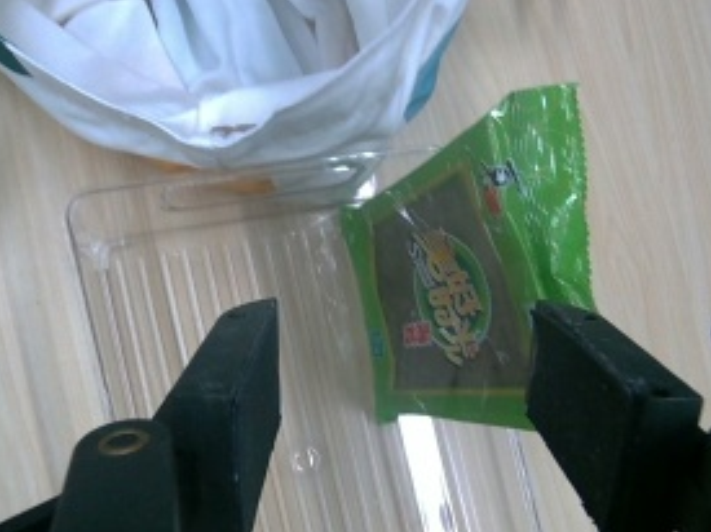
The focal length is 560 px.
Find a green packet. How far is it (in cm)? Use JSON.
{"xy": [469, 238], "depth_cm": 20.5}
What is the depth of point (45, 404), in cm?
25.4
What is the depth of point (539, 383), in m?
0.099
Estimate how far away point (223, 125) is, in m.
0.218
